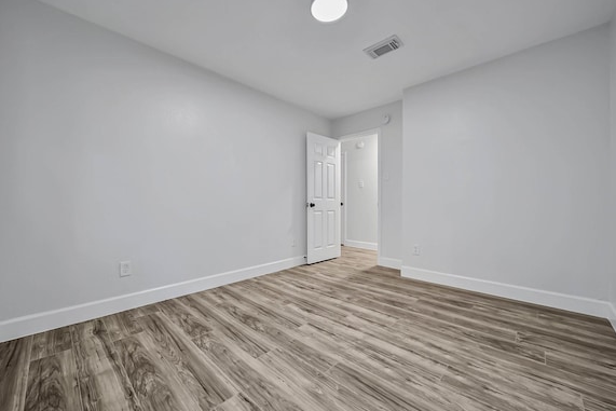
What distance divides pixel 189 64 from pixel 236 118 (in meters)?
0.73

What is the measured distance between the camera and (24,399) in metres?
1.08

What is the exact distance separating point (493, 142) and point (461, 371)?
2360mm

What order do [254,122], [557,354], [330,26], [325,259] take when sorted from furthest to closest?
[325,259] > [254,122] > [330,26] > [557,354]

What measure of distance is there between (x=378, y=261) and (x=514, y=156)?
2162mm

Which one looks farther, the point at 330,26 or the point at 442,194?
the point at 442,194

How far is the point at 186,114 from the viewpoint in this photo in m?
2.53

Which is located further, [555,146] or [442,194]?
[442,194]

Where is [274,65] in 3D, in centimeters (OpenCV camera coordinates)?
(-40, -157, 270)

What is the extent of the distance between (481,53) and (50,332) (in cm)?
458

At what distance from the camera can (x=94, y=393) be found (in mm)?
1146

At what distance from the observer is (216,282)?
108 inches

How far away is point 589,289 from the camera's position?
89.6 inches

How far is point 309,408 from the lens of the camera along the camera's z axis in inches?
44.4

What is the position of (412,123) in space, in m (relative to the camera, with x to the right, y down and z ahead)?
(1.36, -1.08, 3.31)

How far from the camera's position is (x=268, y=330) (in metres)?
1.82

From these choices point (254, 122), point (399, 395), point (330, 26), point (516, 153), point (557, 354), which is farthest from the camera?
point (254, 122)

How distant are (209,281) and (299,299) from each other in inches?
42.4

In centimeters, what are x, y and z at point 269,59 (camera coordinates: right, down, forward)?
(-44, -157, 259)

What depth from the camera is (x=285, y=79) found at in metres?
3.01

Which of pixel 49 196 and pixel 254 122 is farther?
pixel 254 122

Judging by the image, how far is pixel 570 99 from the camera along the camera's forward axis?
7.80 feet

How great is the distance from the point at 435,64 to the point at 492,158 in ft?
3.95
